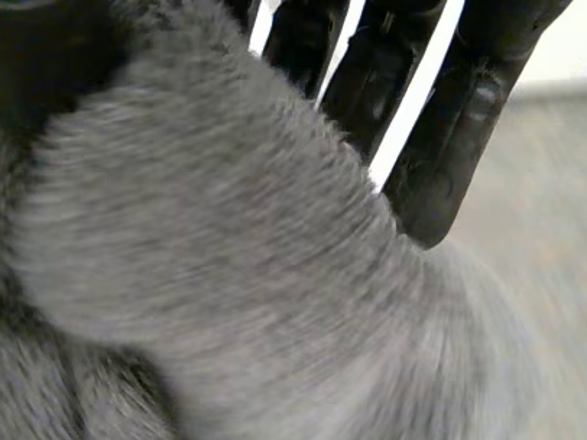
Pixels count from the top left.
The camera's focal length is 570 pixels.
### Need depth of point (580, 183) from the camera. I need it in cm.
About 76.1 cm

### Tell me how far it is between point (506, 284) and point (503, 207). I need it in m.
About 0.113 m

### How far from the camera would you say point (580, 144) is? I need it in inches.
About 31.2 in

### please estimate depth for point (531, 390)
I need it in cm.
About 64.4 cm

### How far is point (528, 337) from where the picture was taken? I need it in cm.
About 67.6 cm

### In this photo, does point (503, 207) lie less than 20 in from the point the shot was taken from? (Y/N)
N

